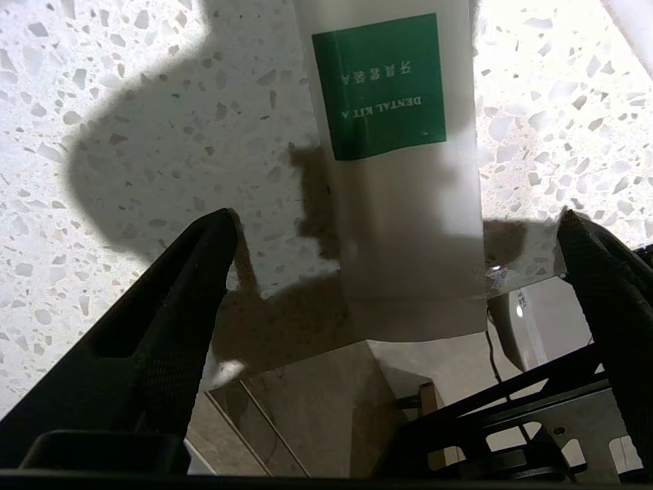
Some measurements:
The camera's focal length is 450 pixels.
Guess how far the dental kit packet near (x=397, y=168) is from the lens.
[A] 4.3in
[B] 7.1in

A

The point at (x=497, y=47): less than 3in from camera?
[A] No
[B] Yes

A

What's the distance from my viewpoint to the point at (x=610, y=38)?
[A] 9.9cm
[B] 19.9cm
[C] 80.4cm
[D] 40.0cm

A

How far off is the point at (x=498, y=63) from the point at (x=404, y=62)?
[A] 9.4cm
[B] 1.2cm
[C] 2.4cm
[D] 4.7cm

C

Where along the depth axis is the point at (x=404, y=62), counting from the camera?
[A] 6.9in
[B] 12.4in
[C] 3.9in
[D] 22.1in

C

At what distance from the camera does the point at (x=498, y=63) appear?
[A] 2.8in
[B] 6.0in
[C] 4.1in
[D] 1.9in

C

